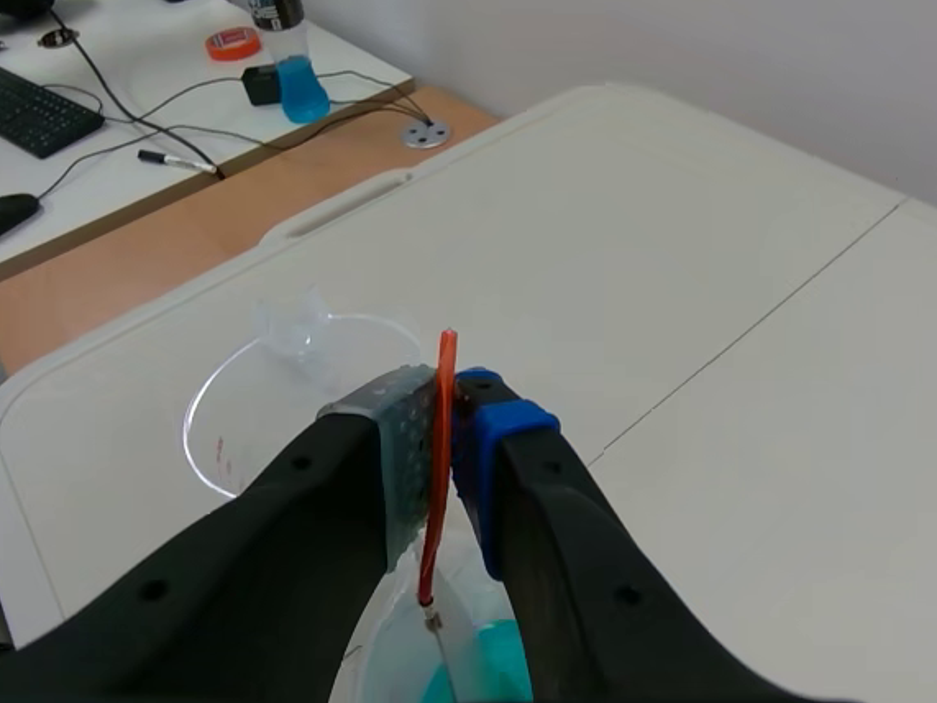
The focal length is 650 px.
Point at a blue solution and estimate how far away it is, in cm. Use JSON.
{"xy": [304, 99], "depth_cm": 93.1}
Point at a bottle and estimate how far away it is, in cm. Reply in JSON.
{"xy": [286, 13], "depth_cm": 83.4}
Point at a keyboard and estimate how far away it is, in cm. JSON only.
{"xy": [18, 110], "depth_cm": 99.1}
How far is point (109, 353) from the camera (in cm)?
37.5
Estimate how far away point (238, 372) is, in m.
0.36
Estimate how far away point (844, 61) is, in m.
0.54
